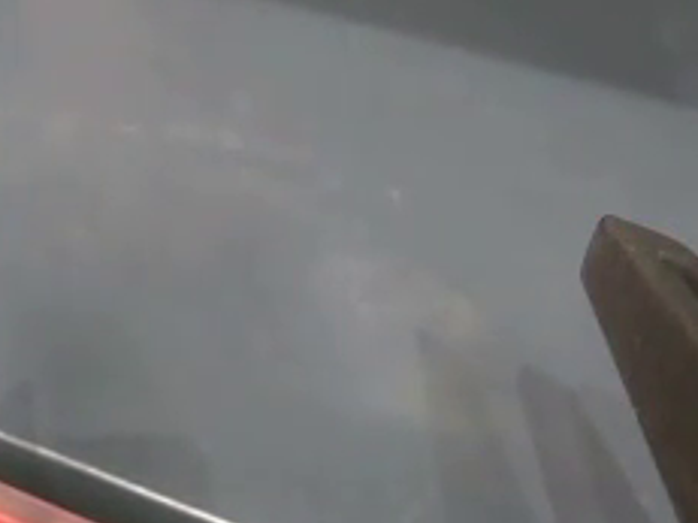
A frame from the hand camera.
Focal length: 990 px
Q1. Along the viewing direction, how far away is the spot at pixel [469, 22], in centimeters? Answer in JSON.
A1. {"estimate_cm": 24.7}

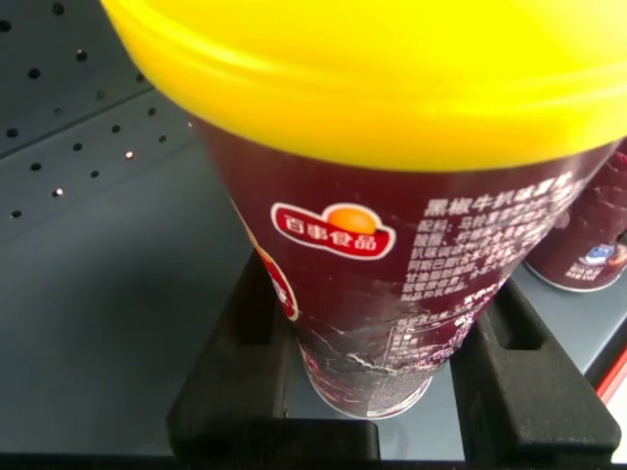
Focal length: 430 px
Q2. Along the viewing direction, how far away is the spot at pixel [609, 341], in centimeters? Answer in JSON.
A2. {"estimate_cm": 24.8}

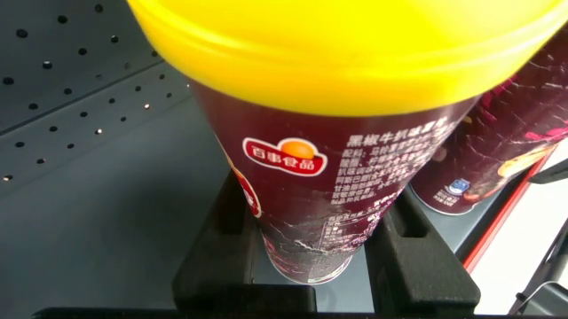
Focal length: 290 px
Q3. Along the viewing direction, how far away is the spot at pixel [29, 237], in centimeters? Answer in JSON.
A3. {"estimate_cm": 22.0}

